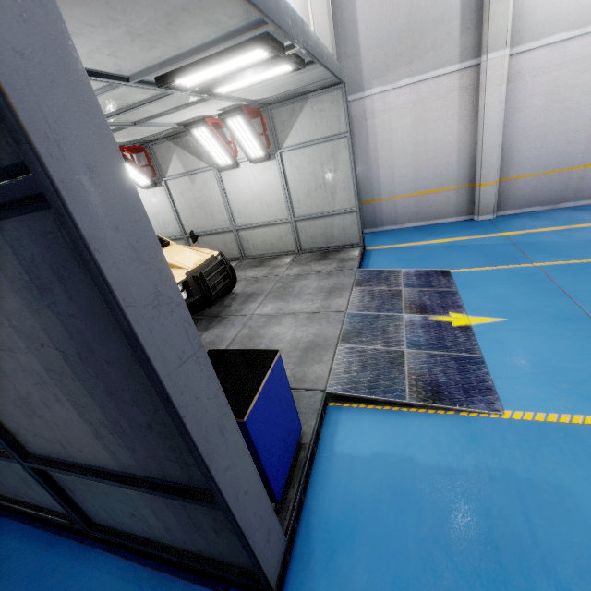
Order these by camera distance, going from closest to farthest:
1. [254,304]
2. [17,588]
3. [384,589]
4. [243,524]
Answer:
[243,524] → [384,589] → [17,588] → [254,304]

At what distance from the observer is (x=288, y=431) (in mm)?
2898

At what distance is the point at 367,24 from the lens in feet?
25.5

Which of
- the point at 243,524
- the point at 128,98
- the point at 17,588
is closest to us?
the point at 243,524

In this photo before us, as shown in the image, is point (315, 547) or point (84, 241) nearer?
point (84, 241)

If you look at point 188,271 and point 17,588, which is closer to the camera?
point 17,588

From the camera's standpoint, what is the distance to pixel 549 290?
5109 mm

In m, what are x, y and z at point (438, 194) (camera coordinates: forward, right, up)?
(9.19, 4.44, 3.14)

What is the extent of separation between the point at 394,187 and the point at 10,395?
9922 millimetres

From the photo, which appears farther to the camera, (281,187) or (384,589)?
(281,187)

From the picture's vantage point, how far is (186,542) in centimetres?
239

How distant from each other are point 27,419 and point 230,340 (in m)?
3.48

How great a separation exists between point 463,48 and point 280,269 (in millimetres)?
7280

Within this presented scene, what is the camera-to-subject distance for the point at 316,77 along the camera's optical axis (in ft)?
19.4

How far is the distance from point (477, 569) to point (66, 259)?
3340 millimetres

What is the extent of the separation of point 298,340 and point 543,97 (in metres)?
8.86

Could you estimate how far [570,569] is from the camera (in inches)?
83.4

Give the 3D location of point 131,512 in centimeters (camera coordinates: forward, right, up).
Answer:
(243, -135, -179)

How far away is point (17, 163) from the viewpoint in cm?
102

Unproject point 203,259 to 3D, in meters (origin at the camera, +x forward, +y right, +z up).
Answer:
(6.09, -1.89, 0.73)

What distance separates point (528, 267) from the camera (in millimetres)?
5941

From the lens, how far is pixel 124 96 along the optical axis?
424 cm

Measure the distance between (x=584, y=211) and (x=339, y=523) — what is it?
998cm
